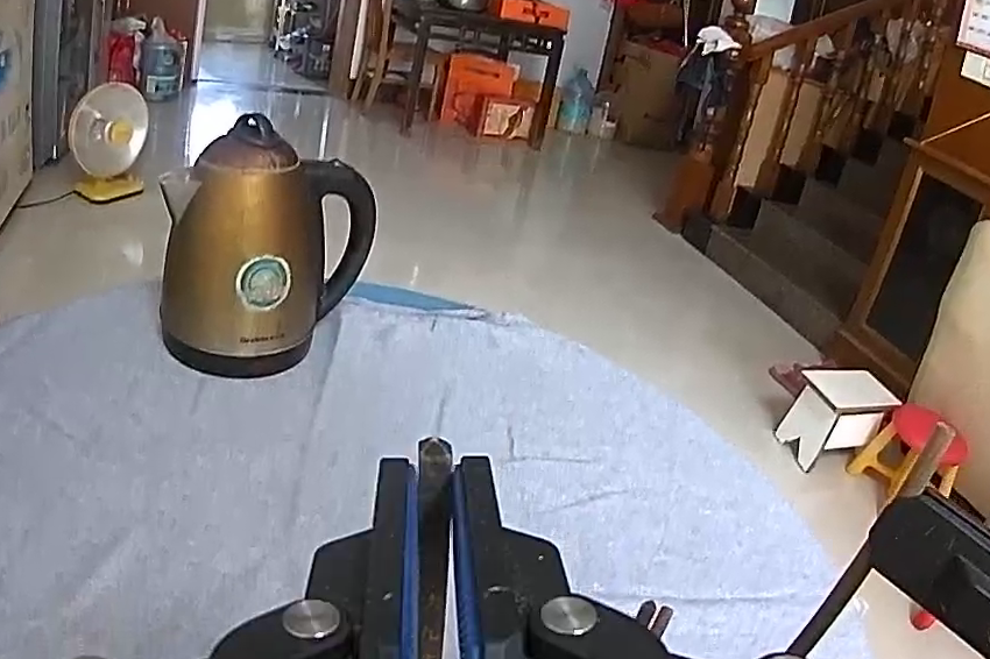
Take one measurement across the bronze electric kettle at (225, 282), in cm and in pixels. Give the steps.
Actual span: about 22.4 cm
Edges: (179, 360), (300, 158)
Apparent span = sqrt((300 - 179)^2 + (360 - 158)^2) = 235 px
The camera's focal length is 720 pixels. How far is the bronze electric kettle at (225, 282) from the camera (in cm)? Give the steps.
Depth = focal length * actual span / apparent span = 720 * 22.4 / 235 = 68.6 cm
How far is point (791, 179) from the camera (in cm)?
317.8
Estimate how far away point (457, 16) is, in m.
3.859
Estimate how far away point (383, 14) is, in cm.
430.9
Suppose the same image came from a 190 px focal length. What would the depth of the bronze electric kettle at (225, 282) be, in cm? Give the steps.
Depth = focal length * actual span / apparent span = 190 * 22.4 / 235 = 18.1 cm
